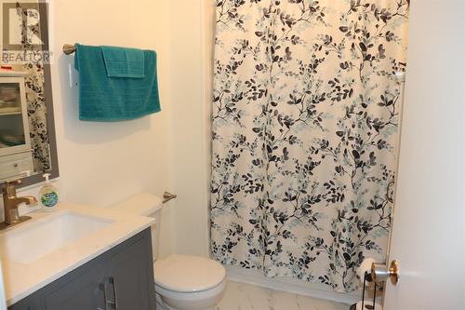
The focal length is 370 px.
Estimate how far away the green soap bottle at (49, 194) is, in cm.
159.3
